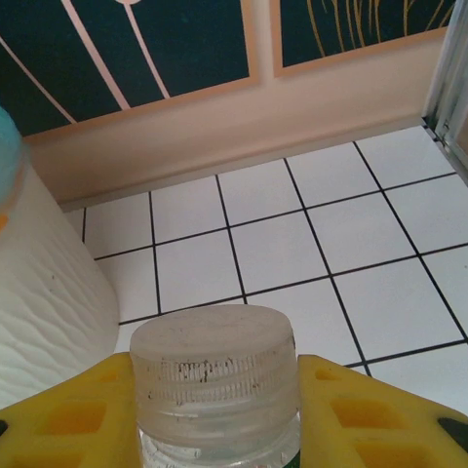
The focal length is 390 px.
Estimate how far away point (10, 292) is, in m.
0.263
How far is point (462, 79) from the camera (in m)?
0.501
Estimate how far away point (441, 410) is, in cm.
6.4
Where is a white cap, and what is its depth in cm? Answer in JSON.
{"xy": [214, 368], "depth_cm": 7.3}
